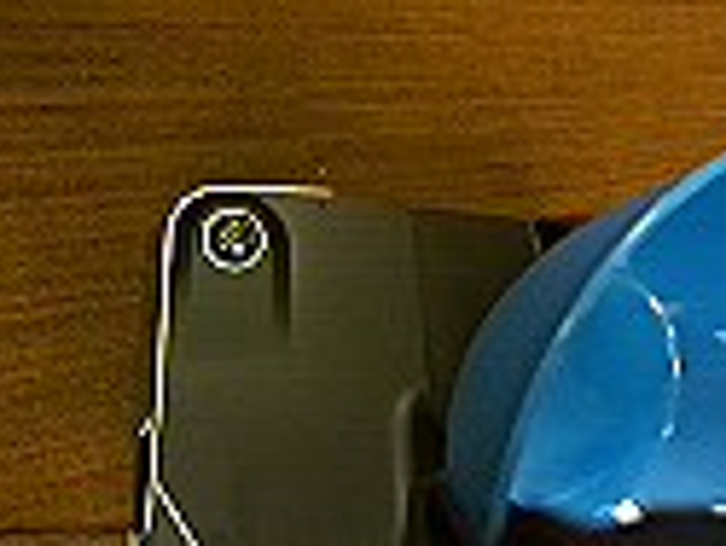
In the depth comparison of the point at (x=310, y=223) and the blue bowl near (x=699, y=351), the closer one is the blue bowl near (x=699, y=351).
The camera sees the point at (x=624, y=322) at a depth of 17.3 centimetres.
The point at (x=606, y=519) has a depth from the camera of 17.5 centimetres.
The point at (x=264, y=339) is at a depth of 46.2 centimetres.
